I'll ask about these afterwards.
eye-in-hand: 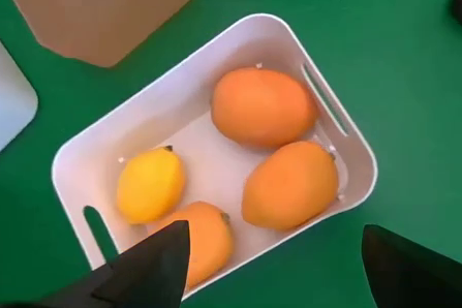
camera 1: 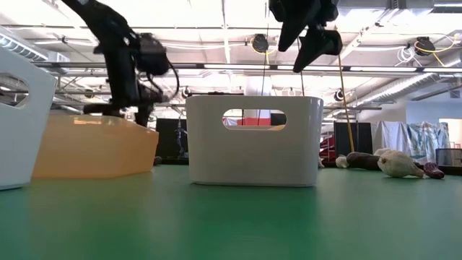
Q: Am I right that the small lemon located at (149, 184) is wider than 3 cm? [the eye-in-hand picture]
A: Yes
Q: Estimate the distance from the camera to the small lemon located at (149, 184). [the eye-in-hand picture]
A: 25.9 cm
